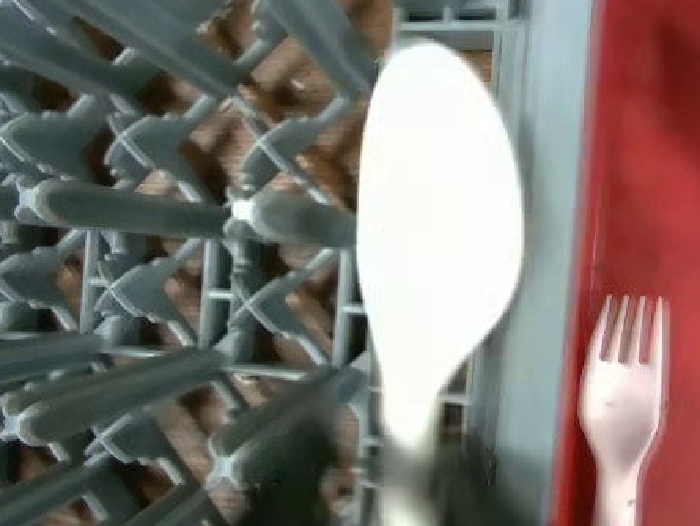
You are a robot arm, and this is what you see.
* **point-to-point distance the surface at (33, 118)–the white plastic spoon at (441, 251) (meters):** 0.182
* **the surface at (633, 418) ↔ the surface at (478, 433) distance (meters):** 0.107
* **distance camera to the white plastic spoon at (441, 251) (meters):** 0.083
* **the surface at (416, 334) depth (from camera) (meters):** 0.086
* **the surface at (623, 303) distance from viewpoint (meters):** 0.164
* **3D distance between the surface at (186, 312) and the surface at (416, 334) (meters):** 0.141
